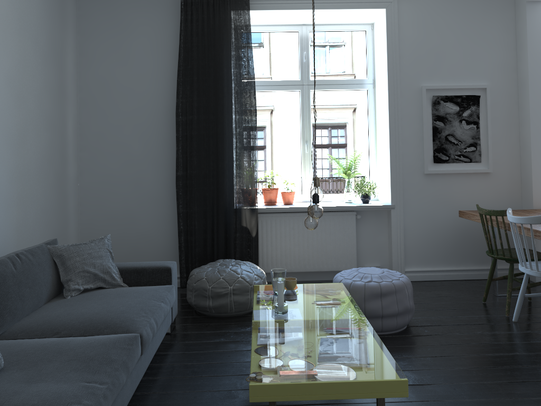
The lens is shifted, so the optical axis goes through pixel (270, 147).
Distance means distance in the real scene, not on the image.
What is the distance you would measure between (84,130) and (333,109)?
263 cm

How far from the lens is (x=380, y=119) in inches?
198

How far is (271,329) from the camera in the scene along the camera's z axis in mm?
9683

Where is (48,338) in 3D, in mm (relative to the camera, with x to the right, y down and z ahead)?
(-1110, 956, 2330)

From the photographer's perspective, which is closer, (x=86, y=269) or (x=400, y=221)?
(x=86, y=269)

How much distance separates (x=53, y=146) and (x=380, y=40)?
11.1 ft

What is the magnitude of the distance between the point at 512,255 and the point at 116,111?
3.80 metres

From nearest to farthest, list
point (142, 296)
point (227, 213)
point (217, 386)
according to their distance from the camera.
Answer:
1. point (217, 386)
2. point (142, 296)
3. point (227, 213)

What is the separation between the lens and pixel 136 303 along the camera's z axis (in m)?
2.82

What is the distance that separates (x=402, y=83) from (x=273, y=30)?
5.03 feet

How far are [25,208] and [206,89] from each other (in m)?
1.90

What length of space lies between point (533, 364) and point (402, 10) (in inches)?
132

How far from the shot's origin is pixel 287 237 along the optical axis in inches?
184

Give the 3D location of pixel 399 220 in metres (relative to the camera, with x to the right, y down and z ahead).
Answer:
(1.29, 0.73, 4.66)

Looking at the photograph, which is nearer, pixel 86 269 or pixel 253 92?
pixel 86 269

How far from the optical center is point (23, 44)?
3.59m

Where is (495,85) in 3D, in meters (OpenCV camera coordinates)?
(2.30, -0.63, 4.75)

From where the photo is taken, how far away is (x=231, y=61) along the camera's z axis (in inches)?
179

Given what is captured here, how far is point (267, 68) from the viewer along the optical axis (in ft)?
17.0

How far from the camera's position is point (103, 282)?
321 cm

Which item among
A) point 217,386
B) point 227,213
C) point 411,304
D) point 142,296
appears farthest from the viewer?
point 227,213

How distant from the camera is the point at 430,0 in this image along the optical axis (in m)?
4.76

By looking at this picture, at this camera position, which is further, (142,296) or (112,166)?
(112,166)
